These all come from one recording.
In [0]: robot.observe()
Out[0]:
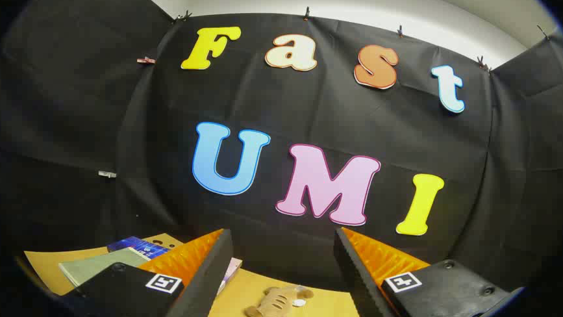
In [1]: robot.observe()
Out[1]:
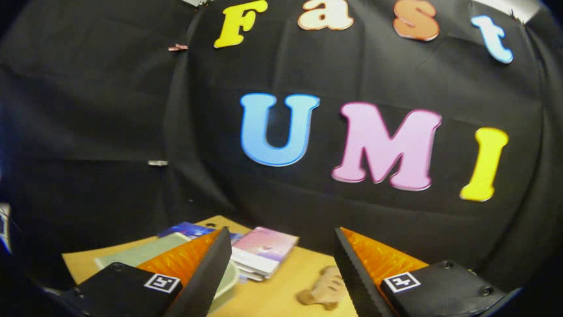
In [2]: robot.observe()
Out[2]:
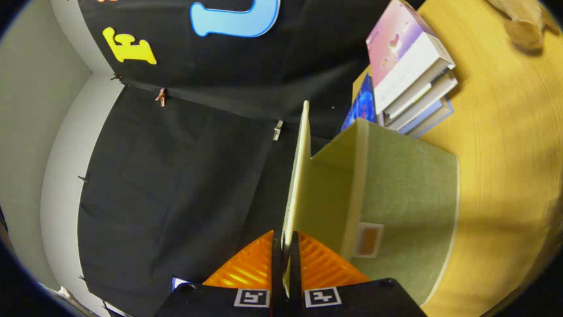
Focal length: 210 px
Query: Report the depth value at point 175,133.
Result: About 107 cm
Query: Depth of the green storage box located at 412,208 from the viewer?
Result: About 18 cm
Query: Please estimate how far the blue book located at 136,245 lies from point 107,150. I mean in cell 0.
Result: About 61 cm
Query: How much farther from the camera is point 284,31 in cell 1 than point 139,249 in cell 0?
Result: 21 cm
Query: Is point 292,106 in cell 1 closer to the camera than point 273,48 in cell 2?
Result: No
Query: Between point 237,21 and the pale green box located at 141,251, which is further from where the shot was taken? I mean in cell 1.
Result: Point 237,21
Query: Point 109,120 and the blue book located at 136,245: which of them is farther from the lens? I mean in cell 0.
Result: Point 109,120
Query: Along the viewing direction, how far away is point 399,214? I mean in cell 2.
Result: About 18 cm
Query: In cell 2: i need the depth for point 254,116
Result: About 107 cm
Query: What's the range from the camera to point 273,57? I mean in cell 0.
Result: About 89 cm
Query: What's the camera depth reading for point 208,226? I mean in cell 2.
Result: About 95 cm
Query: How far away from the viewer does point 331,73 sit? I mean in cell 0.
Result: About 83 cm
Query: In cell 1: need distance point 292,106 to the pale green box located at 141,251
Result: About 75 cm
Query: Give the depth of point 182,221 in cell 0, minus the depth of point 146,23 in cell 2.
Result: 32 cm
